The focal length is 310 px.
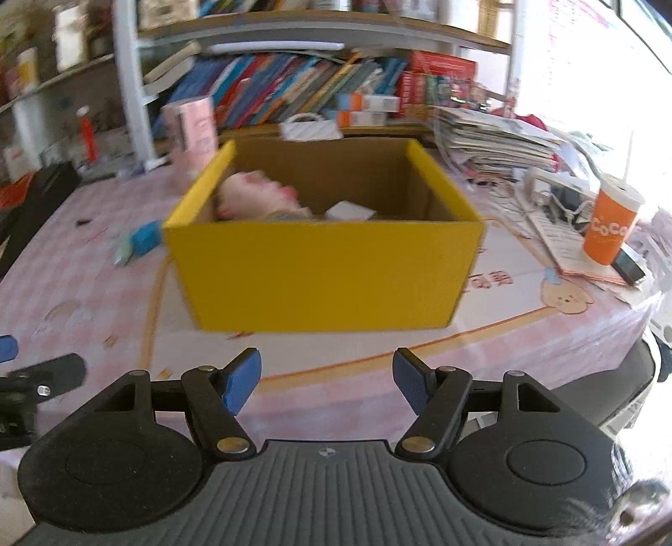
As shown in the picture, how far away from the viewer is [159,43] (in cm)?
52.7

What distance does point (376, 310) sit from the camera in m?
0.267

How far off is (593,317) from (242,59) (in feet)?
2.708

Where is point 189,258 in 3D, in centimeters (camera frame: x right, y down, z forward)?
(-11.0, -1.1, 22.0)

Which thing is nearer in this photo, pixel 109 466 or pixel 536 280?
pixel 109 466

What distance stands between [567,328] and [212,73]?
2.710 feet

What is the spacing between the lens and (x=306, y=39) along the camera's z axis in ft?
2.129

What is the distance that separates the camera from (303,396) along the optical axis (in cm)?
23.6

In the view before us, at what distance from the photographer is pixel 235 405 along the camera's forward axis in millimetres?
98

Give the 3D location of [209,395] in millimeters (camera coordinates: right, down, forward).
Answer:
(-34, 33, 76)

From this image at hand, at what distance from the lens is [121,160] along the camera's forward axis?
67.4 centimetres

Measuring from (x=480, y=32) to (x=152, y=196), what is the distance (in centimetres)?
86.8

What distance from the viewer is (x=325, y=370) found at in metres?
0.255

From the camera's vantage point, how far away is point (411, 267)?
0.776 feet

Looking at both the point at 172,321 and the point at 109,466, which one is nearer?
the point at 109,466

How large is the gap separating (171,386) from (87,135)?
0.759 meters

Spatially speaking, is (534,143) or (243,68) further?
(243,68)

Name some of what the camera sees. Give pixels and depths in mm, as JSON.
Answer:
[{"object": "yellow box", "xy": [324, 273], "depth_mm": 235}]
